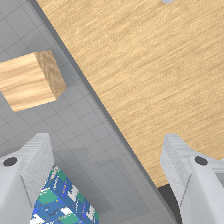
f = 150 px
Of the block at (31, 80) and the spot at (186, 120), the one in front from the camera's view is the block at (31, 80).
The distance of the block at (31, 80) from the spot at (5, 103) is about 7.8 cm.
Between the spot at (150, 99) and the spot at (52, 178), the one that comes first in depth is the spot at (52, 178).
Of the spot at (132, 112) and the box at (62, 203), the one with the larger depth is the spot at (132, 112).
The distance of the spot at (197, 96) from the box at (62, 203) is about 119.6 cm.
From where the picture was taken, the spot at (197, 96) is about 111.7 cm away.
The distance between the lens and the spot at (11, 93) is 12.5 cm.
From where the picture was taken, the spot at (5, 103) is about 17.1 cm away.
